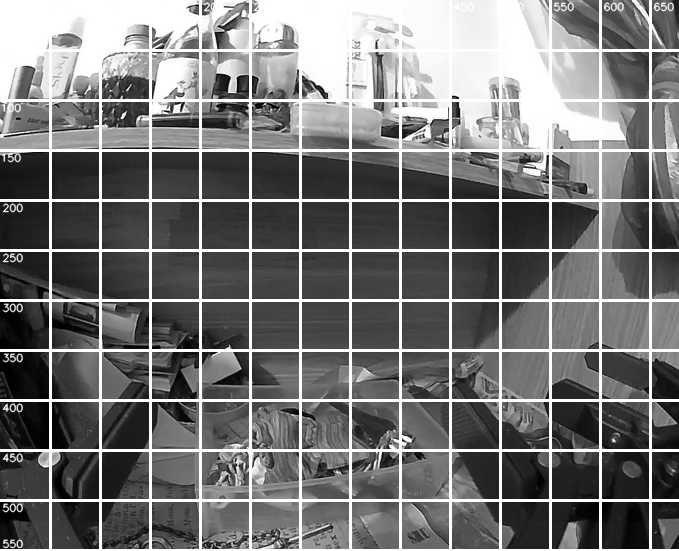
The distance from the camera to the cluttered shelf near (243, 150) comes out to 8.7 inches.
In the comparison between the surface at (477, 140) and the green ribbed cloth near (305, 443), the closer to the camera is the green ribbed cloth near (305, 443).
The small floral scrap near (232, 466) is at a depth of 9.9 inches.
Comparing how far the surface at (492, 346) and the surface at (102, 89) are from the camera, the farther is the surface at (492, 346).
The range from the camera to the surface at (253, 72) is 12.2 inches.
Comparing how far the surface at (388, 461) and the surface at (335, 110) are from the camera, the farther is the surface at (388, 461).
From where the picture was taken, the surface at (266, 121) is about 9.3 inches away.
